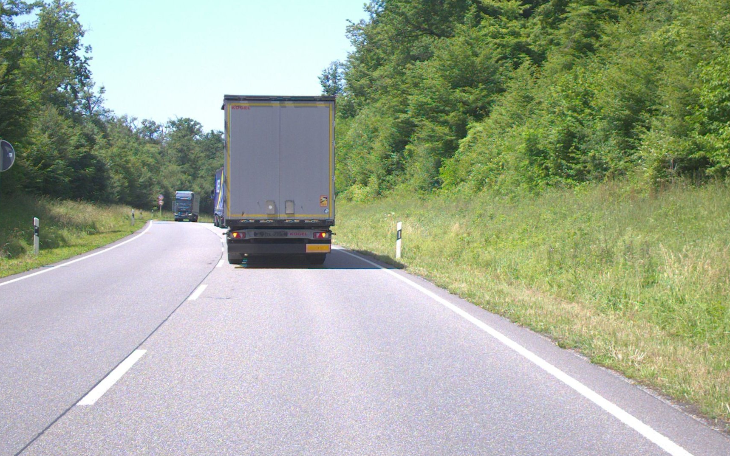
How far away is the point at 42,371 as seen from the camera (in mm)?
13067

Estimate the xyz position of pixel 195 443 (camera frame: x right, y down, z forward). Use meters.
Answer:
(-1.06, 1.35, 9.15)

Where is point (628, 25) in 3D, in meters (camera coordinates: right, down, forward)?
(9.60, -7.33, 53.12)

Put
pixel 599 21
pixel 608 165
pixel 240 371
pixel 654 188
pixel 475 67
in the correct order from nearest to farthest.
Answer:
1. pixel 240 371
2. pixel 654 188
3. pixel 608 165
4. pixel 599 21
5. pixel 475 67

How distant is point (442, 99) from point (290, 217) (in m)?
47.5

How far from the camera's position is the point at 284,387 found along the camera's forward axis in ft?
38.7

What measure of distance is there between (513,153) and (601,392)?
173 feet

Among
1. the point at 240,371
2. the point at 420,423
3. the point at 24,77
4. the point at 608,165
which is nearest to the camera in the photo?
the point at 420,423

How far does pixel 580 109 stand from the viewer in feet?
158

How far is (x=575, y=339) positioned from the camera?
16.1m

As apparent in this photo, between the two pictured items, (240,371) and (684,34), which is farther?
(684,34)

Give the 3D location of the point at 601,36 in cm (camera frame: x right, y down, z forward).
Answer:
(943, -760, 5816)

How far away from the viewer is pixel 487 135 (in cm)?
7321

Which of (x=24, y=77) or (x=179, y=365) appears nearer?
(x=179, y=365)

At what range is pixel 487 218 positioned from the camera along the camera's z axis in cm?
5258

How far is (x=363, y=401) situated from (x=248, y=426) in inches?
56.9

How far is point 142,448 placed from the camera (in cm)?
896

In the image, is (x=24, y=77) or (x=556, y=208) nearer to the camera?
(x=556, y=208)

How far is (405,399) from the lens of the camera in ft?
36.9

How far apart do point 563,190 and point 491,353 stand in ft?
121

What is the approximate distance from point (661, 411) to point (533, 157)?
48687 mm

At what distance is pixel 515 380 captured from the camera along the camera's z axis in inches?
495

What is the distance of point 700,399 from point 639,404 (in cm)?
52
